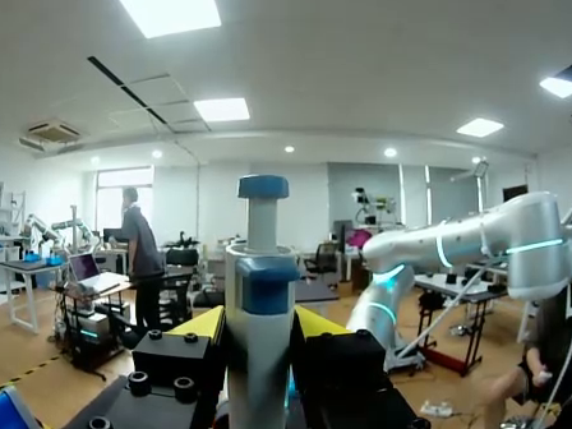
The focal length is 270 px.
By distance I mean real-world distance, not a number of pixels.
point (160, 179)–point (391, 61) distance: 4.63 meters.
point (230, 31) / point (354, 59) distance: 1.10 meters.
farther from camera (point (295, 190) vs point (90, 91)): Point (295, 190).
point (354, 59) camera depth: 2.08 meters.
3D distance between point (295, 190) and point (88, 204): 4.58 meters.
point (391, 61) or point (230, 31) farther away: Point (391, 61).
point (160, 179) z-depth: 5.01 meters.
